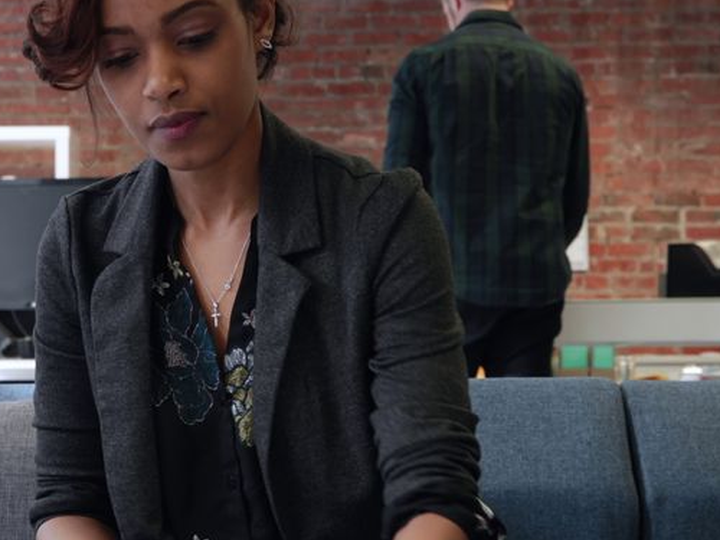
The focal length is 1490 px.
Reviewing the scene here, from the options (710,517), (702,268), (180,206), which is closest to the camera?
(180,206)

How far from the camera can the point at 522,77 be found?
345 centimetres

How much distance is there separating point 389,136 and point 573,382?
4.43 ft

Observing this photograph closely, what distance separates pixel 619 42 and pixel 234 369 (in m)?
6.06

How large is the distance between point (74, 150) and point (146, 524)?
19.4 feet

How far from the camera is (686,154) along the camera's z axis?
285 inches

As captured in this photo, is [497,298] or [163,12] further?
[497,298]

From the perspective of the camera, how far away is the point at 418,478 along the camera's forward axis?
1.29 m

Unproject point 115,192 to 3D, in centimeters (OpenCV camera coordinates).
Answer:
(-26, -8, 155)

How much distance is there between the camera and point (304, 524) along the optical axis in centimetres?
138

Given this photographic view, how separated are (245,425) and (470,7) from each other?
235 centimetres

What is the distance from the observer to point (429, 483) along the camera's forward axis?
129 centimetres

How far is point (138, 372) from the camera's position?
142 centimetres

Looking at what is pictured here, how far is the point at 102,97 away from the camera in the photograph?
151 centimetres

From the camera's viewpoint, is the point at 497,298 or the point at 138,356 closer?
the point at 138,356

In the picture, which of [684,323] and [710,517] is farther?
[684,323]

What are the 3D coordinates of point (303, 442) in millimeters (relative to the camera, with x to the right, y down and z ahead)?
(-52, 157, 1368)

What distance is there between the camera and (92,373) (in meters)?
1.47

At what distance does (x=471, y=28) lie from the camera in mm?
3523

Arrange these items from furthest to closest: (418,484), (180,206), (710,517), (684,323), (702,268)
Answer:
1. (702,268)
2. (684,323)
3. (710,517)
4. (180,206)
5. (418,484)

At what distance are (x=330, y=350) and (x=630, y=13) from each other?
20.1 ft

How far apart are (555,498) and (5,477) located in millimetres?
759

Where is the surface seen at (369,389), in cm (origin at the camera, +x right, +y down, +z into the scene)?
(1, 11, 139)
